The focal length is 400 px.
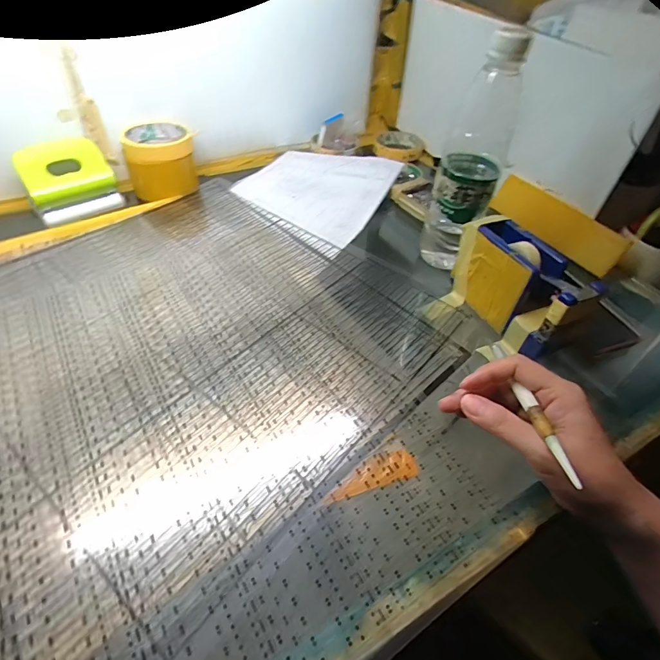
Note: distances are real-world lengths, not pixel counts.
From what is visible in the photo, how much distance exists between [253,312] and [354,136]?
1.617 ft

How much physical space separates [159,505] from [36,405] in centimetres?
14.4

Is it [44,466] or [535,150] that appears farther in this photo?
[535,150]

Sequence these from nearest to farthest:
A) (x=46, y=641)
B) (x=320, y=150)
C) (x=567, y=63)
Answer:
(x=46, y=641), (x=567, y=63), (x=320, y=150)

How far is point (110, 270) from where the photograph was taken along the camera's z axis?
446mm

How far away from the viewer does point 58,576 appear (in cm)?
24.0

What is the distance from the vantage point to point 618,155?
460 millimetres

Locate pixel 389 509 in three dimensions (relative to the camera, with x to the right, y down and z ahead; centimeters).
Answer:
(4.1, 12.5, 27.8)

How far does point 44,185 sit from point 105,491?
0.422m

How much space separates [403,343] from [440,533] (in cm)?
17.2

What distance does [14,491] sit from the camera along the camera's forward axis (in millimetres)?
273

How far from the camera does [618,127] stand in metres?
0.454

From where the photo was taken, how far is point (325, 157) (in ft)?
2.186

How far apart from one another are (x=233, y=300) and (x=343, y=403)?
0.558ft

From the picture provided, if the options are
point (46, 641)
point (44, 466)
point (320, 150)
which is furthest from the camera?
point (320, 150)

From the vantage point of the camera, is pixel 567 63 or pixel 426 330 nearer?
pixel 426 330

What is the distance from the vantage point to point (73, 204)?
1.728 feet

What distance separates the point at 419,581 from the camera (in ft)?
0.823

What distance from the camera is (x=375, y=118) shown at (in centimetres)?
79.6

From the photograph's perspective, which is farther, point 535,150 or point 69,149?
point 535,150

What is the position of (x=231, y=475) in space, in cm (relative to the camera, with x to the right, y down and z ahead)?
(-7.0, 10.4, 28.7)

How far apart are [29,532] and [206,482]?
110mm

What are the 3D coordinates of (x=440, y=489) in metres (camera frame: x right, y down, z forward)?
(0.080, 0.115, 0.288)
